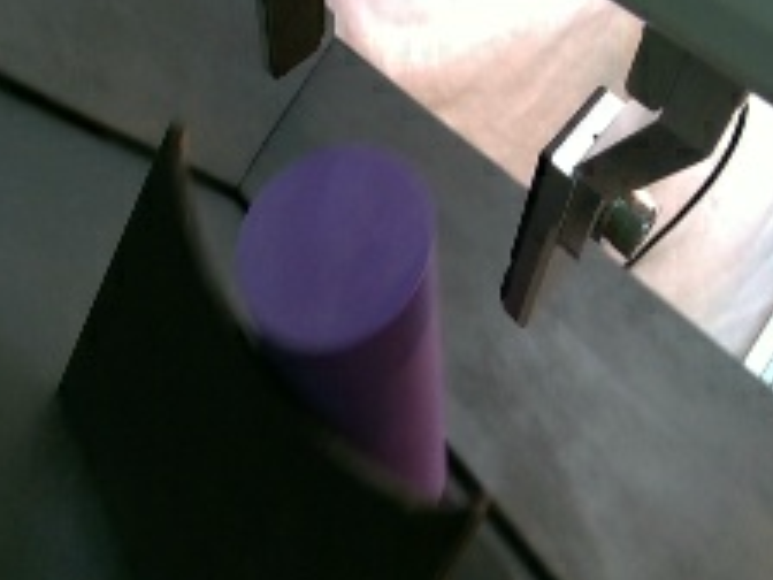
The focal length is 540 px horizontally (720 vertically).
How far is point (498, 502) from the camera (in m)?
0.315
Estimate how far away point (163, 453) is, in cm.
14.3
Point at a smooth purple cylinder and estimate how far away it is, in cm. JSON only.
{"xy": [336, 257], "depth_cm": 12.9}
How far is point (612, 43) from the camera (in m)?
0.532
